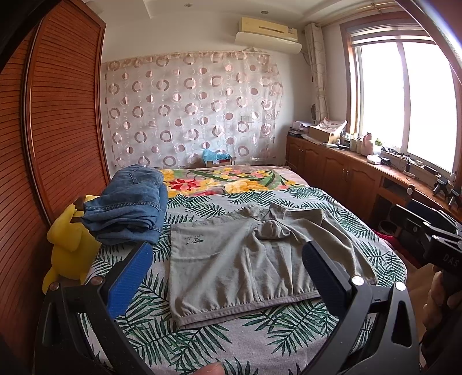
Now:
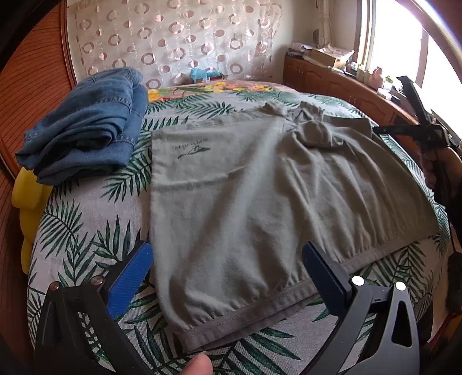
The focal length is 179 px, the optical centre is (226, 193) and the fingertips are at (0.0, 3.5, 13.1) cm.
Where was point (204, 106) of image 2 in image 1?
[205, 207]
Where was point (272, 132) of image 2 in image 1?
[242, 230]
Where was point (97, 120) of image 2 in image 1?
[141, 216]
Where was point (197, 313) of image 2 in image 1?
[185, 311]
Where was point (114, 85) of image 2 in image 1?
[148, 192]
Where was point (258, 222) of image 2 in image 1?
[220, 279]
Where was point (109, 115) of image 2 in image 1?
[148, 214]
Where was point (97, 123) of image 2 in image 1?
[140, 218]
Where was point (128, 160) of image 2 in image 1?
[157, 241]
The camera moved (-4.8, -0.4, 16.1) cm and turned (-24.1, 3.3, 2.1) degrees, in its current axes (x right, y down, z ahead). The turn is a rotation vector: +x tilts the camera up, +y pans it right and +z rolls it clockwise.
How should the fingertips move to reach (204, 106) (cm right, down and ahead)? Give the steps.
In image 1: (205, 207)
Lens distortion: too large to triangulate
Depth ≈ 28.3 cm
Right of the camera ≈ -3.9 cm
Down from the camera ≈ -15.3 cm
Offset = (right, down, depth) − fingertips = (-3.9, -15.3, 28.3) − (0.0, 3.5, 13.1) = (-3.9, -18.8, 15.2) cm
Would the fingertips close on that exact spot? no
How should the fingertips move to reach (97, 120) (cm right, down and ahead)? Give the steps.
In image 1: (141, 216)
Lens distortion: too large to triangulate
Depth ≈ 14.1 cm
Right of the camera ≈ -13.8 cm
Down from the camera ≈ -7.9 cm
Offset = (right, down, depth) − fingertips = (-13.8, -7.9, 14.1) − (0.0, 3.5, 13.1) = (-13.8, -11.4, 1.0) cm
Would the fingertips close on that exact spot? no
